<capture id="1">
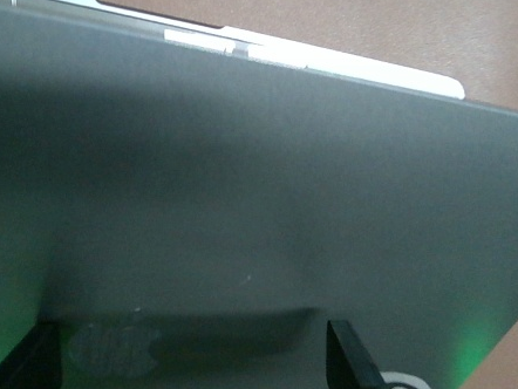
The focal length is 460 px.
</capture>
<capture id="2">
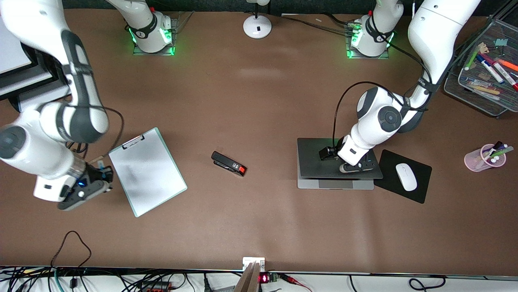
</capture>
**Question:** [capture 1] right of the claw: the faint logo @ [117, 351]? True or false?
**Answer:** False.

